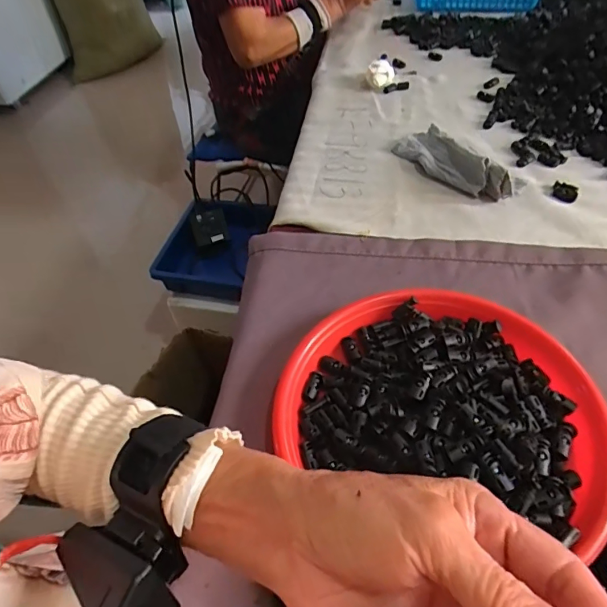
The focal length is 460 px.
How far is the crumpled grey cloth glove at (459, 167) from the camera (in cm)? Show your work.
Endpoints: (405, 136), (507, 197)
True size: about 15.7 cm
Size in the image = sqrt((507 - 405)^2 + (197 - 136)^2) = 119 px
Depth = focal length * true size / size in the image = 460 * 15.7 / 119 = 60.7 cm
